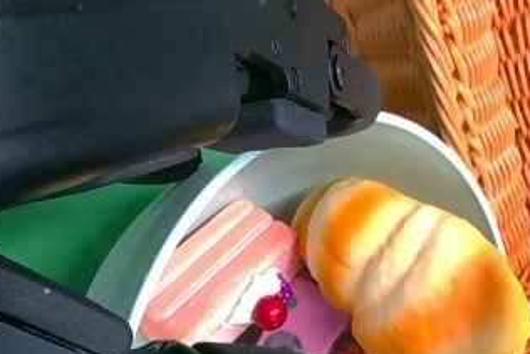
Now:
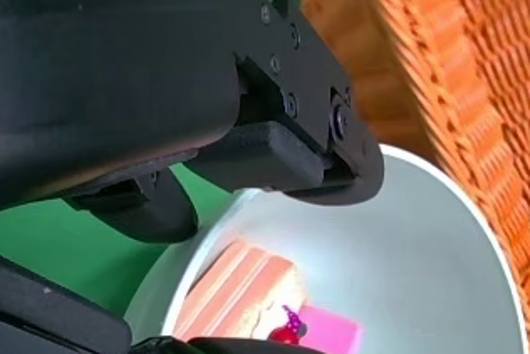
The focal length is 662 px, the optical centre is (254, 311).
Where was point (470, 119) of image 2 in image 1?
[485, 119]
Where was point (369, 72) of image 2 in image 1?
[390, 57]
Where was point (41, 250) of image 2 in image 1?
[27, 214]
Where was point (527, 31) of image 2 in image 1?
out of view
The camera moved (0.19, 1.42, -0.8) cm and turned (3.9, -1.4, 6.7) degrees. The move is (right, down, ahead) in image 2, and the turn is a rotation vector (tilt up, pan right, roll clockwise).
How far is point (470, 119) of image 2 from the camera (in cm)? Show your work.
Match in image 1: (485, 119)
Lens distortion: small
Corrected for the turn = (485, 119) rotated by (-3.9, 1.4, -6.7) degrees = (478, 139)
Parallax in y = 139 − 119 = 20 px
Pixels from centre = 139 − 311 = -172 px
Depth = (focal length × move down − pixels from centre × move ahead) ÷ parallax = (662 × 1.42 − (-172) × (-0.8)) ÷ 20 = (940.04 − 137.6) ÷ 20 = 802.44 ÷ 20 = 40.1 cm
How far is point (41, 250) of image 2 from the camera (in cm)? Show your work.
Match in image 1: (27, 214)
Lens distortion: small
Corrected for the turn = (27, 214) rotated by (-3.9, 1.4, -6.7) degrees = (39, 286)
Parallax in y = 286 − 250 = 36 px
Pixels from centre = 286 − 311 = -25 px
Depth = (focal length × move down − pixels from centre × move ahead) ÷ parallax = (662 × 1.42 − (-25) × (-0.8)) ÷ 36 = (940.04 − 20) ÷ 36 = 920.04 ÷ 36 = 25.6 cm
